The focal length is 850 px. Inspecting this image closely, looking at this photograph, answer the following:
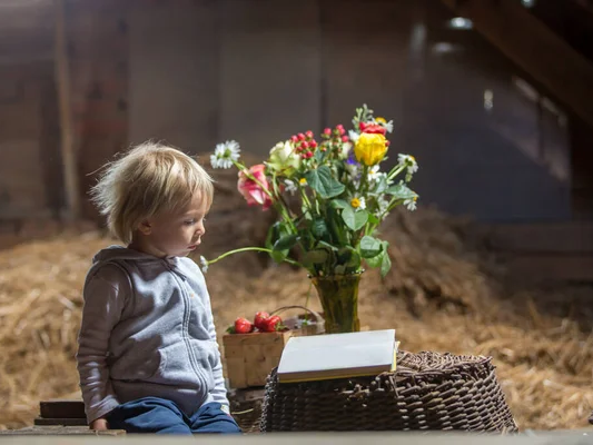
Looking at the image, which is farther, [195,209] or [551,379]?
[551,379]

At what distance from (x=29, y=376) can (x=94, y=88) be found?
1833 mm

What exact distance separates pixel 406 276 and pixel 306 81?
1.19 meters

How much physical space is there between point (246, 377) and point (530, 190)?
8.72 feet

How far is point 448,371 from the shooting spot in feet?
4.93

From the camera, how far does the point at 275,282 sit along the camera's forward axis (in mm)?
3452

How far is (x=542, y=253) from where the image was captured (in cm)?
402

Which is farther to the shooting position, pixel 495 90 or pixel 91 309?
pixel 495 90

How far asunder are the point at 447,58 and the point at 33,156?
218 cm

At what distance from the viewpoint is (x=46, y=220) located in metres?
4.29

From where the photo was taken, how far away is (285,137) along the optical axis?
13.4 ft

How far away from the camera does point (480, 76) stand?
434 centimetres

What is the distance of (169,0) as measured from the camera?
14.0ft

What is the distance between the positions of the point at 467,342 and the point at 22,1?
110 inches

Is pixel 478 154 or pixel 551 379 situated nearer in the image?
pixel 551 379

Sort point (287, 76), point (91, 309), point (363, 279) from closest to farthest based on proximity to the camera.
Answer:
point (91, 309) → point (363, 279) → point (287, 76)

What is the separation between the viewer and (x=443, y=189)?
14.2 ft

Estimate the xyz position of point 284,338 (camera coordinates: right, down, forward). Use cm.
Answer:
(-3, 27, 199)

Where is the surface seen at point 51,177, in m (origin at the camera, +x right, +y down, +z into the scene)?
(-1.26, -0.23, 4.38)

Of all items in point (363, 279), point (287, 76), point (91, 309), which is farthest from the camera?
point (287, 76)

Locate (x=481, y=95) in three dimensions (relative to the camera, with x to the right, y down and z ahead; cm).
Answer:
(94, -65, 433)

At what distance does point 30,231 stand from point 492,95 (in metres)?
2.43

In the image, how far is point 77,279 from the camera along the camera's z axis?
3.43m
